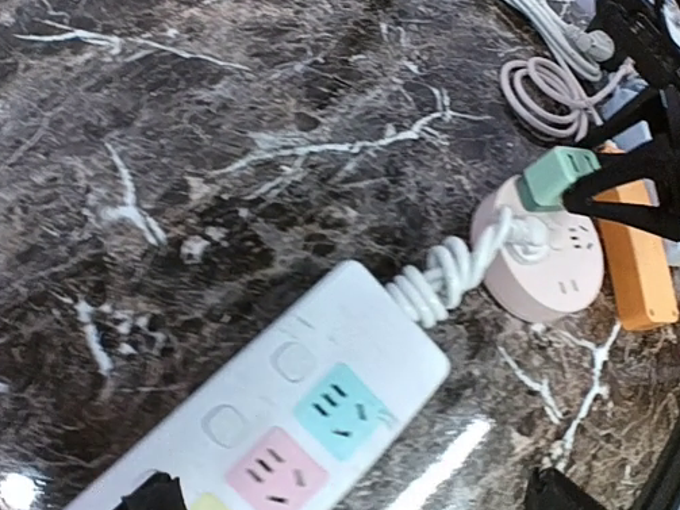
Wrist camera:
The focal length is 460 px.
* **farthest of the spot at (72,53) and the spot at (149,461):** spot at (72,53)
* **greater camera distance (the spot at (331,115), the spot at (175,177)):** spot at (331,115)
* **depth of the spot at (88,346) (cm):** 20.0
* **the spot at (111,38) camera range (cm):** 26.4
